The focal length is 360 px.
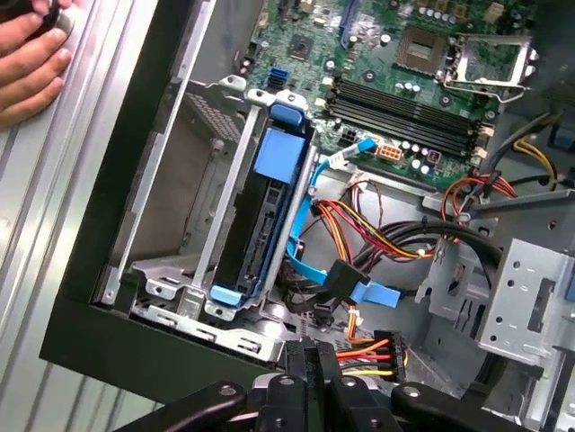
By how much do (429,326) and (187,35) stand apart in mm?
311

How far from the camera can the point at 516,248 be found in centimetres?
18.5

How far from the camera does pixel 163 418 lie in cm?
9.1

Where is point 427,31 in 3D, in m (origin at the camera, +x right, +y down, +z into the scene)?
(0.133, -0.181, 0.335)

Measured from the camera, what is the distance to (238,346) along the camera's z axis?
184 millimetres

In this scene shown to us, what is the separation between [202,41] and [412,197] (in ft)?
0.778

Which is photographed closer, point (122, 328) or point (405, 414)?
point (405, 414)

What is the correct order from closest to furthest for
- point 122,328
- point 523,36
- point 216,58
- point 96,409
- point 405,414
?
point 405,414
point 122,328
point 216,58
point 523,36
point 96,409

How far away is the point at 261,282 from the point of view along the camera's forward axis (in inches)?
8.03

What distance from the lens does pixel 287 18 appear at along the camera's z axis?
0.343 metres

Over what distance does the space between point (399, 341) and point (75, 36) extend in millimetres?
425

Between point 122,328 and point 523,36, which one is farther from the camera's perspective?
point 523,36

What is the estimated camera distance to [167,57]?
0.185 m

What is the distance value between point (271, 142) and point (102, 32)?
0.975ft

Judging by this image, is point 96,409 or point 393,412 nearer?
point 393,412

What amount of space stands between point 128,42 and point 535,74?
0.390 metres

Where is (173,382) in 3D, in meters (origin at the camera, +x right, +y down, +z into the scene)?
(-0.058, 0.083, 0.180)

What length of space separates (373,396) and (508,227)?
207 millimetres

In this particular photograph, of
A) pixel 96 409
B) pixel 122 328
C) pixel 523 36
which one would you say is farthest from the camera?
pixel 96 409

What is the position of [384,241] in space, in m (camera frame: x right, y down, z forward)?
(0.075, 0.016, 0.274)

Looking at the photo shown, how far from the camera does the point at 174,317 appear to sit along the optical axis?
0.186 metres

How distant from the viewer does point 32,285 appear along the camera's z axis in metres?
0.365

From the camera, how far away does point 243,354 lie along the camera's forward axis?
0.184 m
